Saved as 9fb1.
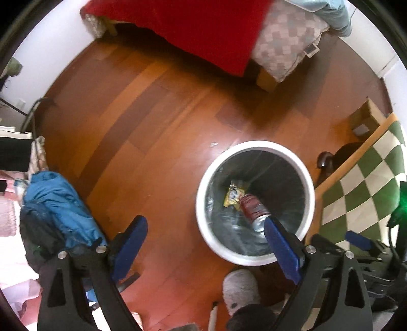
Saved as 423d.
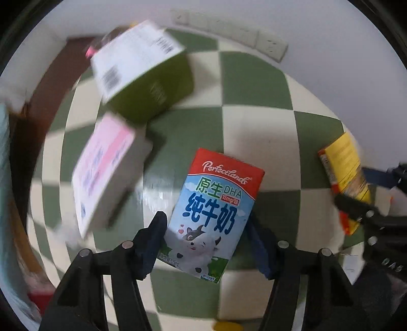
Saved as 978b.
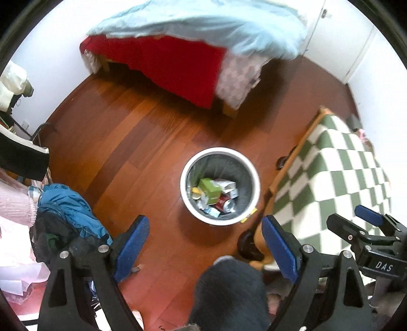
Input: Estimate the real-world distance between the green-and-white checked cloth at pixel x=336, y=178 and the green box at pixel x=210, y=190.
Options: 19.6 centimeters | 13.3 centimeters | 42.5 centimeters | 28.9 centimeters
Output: 42.5 centimeters
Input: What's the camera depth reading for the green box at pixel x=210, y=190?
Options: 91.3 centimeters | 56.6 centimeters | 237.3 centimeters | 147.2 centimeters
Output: 56.6 centimeters
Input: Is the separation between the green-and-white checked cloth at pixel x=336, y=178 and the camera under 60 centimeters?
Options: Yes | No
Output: Yes
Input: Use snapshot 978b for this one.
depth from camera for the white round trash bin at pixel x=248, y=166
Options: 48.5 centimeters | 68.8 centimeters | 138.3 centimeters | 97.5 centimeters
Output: 48.5 centimeters
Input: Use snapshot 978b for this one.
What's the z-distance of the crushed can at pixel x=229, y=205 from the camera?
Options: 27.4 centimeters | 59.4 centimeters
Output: 59.4 centimeters
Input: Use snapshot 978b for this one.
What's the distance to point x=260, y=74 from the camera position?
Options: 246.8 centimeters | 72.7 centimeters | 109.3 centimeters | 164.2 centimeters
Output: 109.3 centimeters
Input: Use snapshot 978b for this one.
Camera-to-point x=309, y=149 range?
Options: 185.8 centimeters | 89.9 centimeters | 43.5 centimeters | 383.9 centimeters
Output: 43.5 centimeters
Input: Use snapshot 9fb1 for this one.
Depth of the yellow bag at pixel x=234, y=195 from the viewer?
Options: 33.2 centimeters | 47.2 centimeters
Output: 47.2 centimeters
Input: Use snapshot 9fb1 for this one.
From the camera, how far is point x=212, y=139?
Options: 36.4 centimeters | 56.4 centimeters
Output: 56.4 centimeters
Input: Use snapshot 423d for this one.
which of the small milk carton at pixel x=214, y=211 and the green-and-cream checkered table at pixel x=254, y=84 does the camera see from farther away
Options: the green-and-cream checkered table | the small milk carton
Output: the green-and-cream checkered table
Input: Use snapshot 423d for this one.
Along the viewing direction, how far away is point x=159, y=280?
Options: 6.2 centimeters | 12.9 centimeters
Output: 12.9 centimeters
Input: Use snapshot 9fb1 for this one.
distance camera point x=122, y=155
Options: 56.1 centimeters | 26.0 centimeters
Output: 56.1 centimeters
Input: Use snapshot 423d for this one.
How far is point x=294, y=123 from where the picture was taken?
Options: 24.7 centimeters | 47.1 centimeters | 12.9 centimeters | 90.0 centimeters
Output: 12.9 centimeters
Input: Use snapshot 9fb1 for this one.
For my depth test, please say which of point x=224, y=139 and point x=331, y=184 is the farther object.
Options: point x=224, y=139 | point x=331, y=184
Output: point x=224, y=139
